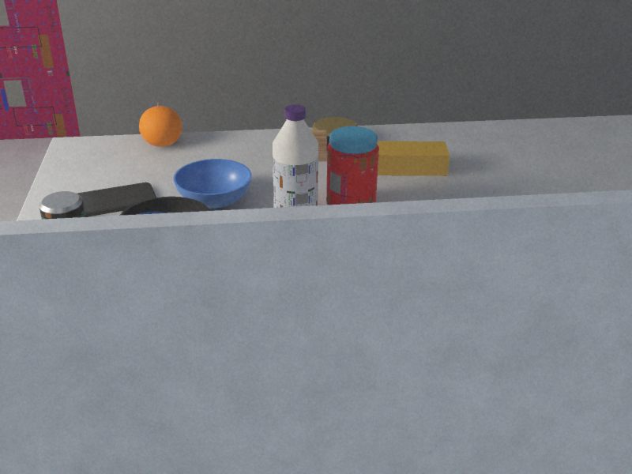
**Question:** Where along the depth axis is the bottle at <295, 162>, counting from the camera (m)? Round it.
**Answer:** 1.1 meters

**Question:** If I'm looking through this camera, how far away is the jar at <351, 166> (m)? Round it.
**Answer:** 1.1 meters

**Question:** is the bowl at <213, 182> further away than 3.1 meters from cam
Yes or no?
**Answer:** No

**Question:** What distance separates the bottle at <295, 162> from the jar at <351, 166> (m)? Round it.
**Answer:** 0.1 meters

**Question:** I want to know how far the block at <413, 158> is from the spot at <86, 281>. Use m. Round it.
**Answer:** 0.8 meters

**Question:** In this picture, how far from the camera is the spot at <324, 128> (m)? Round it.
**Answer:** 1.4 meters

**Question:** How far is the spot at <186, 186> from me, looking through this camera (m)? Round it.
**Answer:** 1.2 meters

